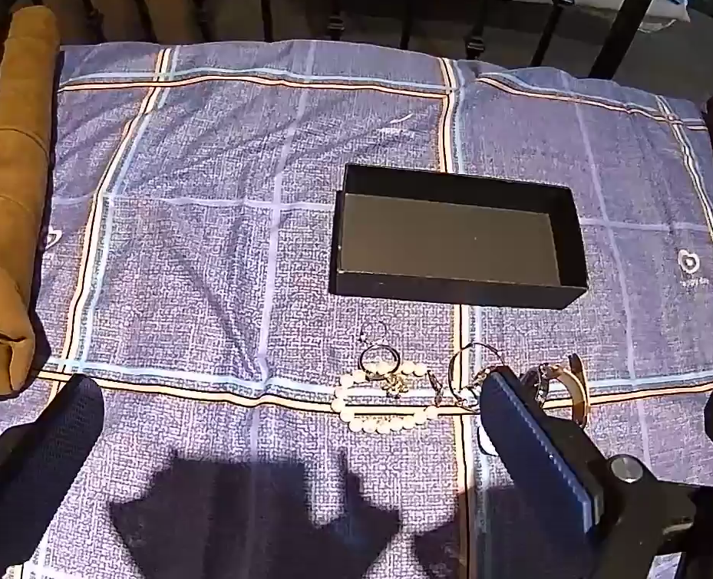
[request] I'm trying to figure out how much farther back the spot at x=87, y=99 is than the spot at x=18, y=291. Any idea? In centimetres, please. Round it.
[reply] Approximately 14 centimeters.
[request] I'm trying to figure out how much farther back the spot at x=97, y=162 is than the spot at x=180, y=459. Any idea? In centimetres, please. Round it.
[reply] Approximately 9 centimeters.
[request] I'm trying to figure out how much farther back the spot at x=277, y=36 is than the spot at x=203, y=477. Any idea? In centimetres, please. Round it.
[reply] Approximately 88 centimeters.
[request] In this picture, how far from the camera is the spot at x=176, y=561? In centimetres, please. Round it.
[reply] It's roughly 26 centimeters from the lens.
